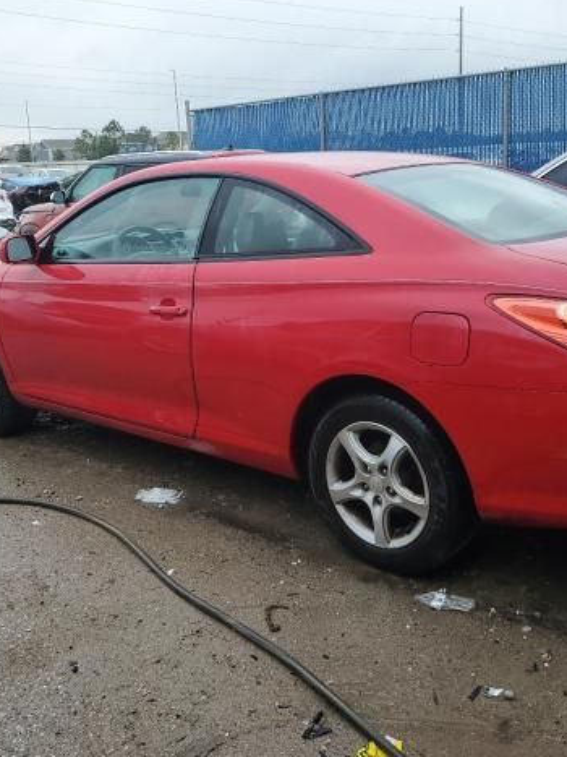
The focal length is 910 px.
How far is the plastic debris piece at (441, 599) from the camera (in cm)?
317.4
